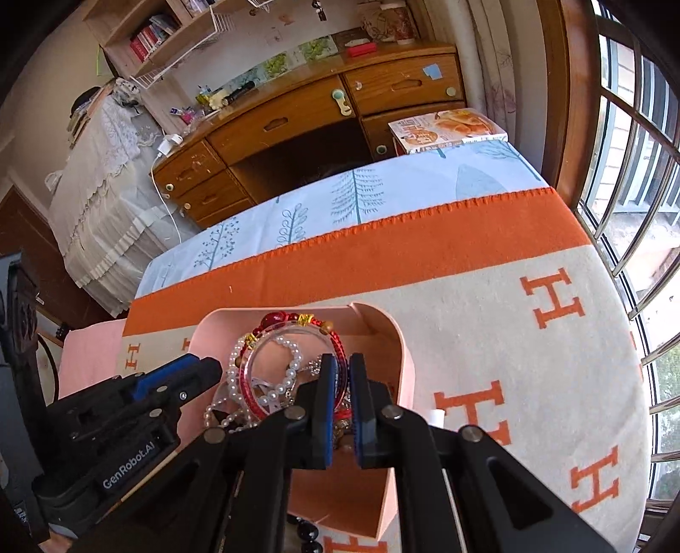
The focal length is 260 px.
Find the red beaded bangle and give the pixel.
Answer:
(293, 332)

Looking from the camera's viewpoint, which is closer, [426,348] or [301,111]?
[426,348]

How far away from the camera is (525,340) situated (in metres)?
0.146

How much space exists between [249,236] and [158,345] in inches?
7.85

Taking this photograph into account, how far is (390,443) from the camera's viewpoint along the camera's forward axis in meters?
0.070

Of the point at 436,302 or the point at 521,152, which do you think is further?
the point at 521,152

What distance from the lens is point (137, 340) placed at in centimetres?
31.9

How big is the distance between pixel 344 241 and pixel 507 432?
215mm

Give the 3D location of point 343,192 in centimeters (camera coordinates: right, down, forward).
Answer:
(0.3, -12.0, 29.7)

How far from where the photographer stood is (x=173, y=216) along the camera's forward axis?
101.2 cm

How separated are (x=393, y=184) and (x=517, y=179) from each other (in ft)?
0.469

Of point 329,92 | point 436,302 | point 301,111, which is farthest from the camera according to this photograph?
point 301,111

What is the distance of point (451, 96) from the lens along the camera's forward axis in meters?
0.556

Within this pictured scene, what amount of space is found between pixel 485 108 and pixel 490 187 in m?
0.632

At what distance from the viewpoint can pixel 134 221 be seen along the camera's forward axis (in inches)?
34.34

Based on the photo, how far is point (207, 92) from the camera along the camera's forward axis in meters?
0.877

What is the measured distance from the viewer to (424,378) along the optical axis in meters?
0.163

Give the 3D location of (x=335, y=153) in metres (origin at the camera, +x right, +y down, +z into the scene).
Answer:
(-0.022, -0.545, 0.916)
